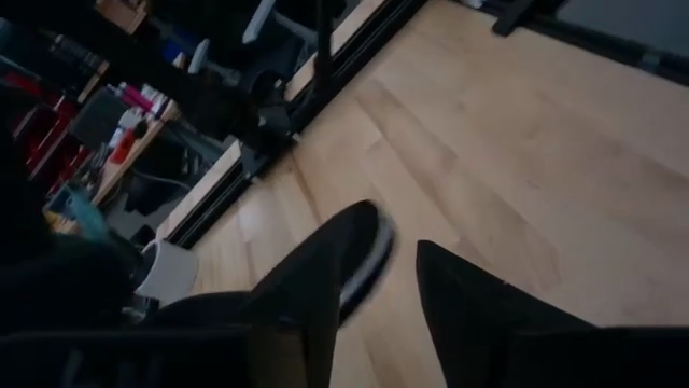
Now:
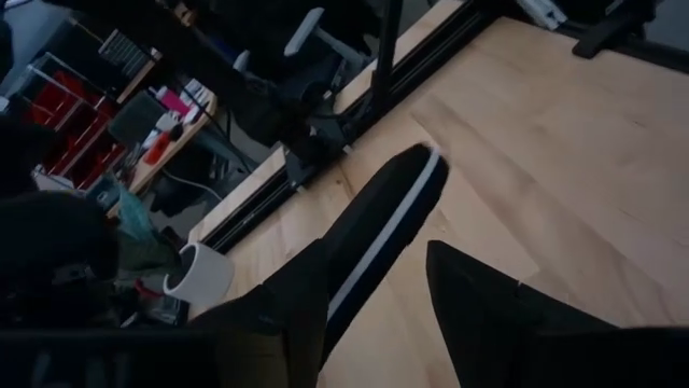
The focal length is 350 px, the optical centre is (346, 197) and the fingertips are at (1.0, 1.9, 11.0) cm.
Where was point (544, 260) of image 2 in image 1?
[462, 230]
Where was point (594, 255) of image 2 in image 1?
[503, 224]
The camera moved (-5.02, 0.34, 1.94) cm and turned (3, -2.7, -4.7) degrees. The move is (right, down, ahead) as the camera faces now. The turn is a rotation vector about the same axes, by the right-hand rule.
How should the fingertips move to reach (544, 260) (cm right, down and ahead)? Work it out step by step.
Same point in image 1: (462, 230)
Lens distortion: small
Corrected for the turn = (462, 230) rotated by (-3, 2.7, 4.7) degrees = (478, 260)
Parallax in x = 478 - 544 = -66 px
Pixels from centre = 478 - 346 = 132 px
Depth = (focal length × move right - pixels from centre × move ahead) / parallax = (350 × (-5.02) - 132 × 1.94) / (-66) = (-1757 - 256.08) / (-66) = -2013.08 / (-66) = 30.5 cm
Right of the camera = (x - centre x) × depth / focal length = (544 - 346) × 30.5 / 350 = 17.3 cm
Down from the camera = (y - centre y) × depth / focal length = (260 - 197) × 30.5 / 350 = 5.5 cm
Offset = (right, down, depth) - fingertips = (17.3, 5.5, 30.5) - (1.0, 1.9, 11.0) = (16.3, 3.6, 19.5) cm
Between the fingers? no
